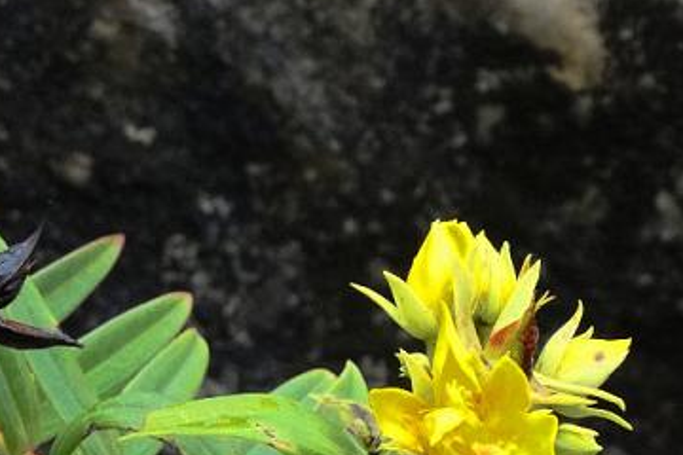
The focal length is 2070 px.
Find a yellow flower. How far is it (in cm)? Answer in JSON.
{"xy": [465, 416], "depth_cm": 28.3}
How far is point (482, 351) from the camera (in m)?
0.298
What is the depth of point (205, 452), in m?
0.327
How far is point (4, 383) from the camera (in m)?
0.352
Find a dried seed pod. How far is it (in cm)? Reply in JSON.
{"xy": [21, 332], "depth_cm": 29.5}
